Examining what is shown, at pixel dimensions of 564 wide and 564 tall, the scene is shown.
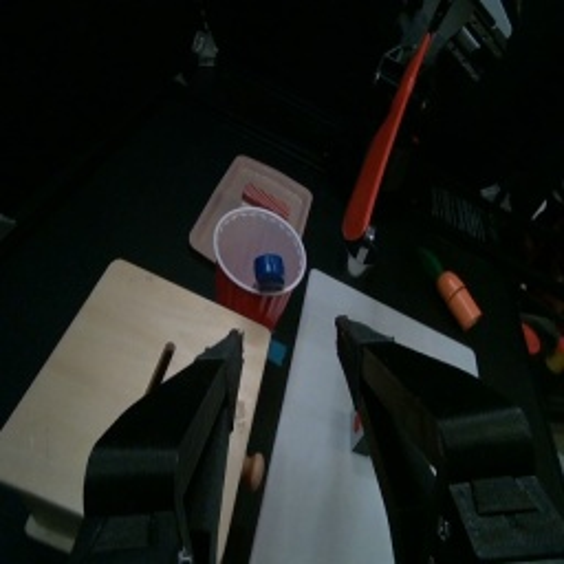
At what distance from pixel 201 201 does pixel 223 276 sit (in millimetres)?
222

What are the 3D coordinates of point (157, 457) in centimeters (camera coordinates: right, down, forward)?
(-2.6, 2.7, 7.1)

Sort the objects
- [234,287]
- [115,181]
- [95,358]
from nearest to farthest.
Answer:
[95,358], [234,287], [115,181]

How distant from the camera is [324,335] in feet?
1.578

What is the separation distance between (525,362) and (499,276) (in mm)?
155

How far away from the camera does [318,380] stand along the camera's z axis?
44.2cm

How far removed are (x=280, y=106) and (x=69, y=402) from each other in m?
0.644

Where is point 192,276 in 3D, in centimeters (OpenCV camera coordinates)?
(-12.2, -0.8, 46.8)

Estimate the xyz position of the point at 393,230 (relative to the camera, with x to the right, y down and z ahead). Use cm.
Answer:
(21.0, -7.8, 65.8)

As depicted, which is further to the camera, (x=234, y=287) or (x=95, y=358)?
(x=234, y=287)

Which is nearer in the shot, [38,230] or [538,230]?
[38,230]

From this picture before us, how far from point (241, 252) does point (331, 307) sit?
168 millimetres

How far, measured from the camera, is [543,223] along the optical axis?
78.7 cm

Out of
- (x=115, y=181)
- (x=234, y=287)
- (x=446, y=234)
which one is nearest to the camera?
(x=234, y=287)

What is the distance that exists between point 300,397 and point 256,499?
106 millimetres

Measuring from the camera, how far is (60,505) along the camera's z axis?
0.686 feet

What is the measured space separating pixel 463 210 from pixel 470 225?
0.038 m

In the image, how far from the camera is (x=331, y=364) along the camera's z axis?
46.1 cm

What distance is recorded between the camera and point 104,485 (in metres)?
0.069

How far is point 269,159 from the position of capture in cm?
65.4

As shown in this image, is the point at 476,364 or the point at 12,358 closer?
the point at 12,358

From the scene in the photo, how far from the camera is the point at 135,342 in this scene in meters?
0.271

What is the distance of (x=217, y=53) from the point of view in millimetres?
784
